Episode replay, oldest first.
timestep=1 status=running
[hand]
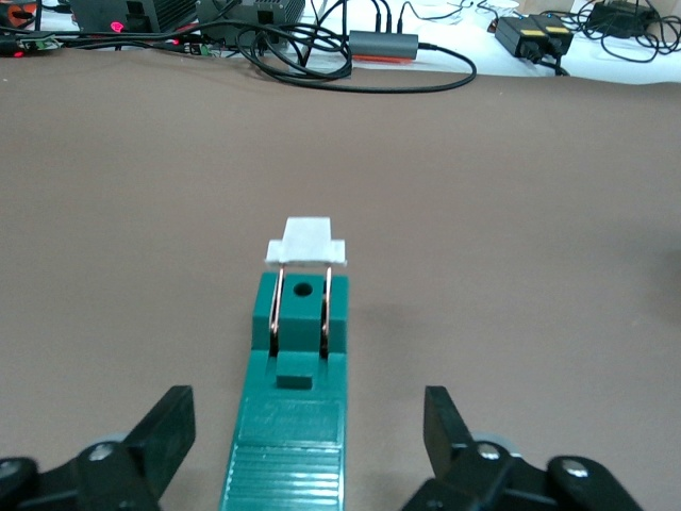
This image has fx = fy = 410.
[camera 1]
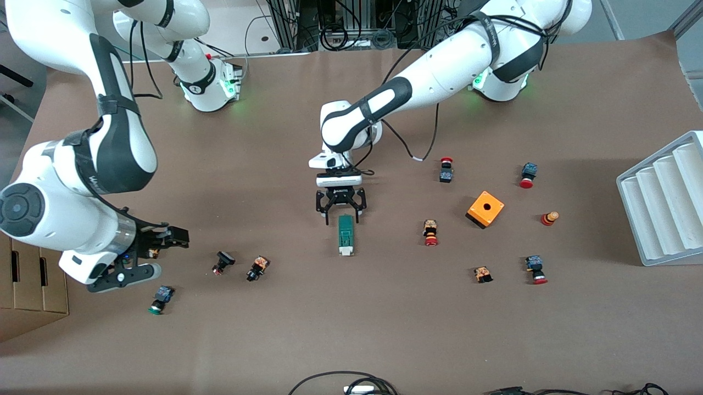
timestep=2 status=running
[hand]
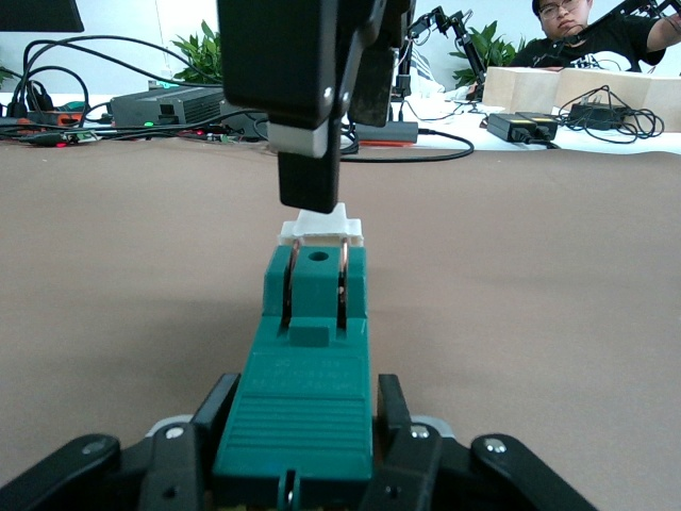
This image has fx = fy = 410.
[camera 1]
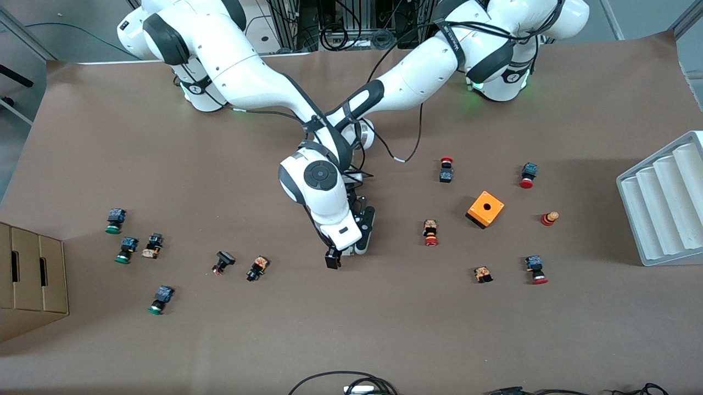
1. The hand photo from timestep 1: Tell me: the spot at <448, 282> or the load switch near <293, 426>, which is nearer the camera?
load switch near <293, 426>
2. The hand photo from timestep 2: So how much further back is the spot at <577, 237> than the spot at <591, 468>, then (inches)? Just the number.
6.9
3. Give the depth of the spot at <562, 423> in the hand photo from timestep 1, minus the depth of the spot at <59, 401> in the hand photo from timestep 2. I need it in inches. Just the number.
1.2
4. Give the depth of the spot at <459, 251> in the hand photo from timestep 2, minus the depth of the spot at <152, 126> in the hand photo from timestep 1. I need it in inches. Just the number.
-4.2
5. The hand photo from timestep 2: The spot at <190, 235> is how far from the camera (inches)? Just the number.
12.2
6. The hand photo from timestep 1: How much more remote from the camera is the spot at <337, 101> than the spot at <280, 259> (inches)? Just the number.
10.0
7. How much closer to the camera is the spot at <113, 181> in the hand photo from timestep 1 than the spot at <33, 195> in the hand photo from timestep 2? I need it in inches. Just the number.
2.4
